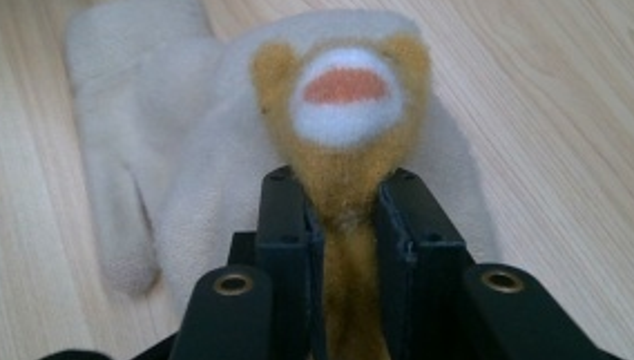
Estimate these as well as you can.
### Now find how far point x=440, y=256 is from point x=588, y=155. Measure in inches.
Around 8.6 in

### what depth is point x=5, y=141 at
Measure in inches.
Around 9.5 in

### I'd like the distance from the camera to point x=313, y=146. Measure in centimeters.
Around 11.0 cm

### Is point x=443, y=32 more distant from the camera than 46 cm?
Nope

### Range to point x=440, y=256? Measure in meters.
Around 0.077 m

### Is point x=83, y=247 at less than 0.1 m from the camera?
Nope

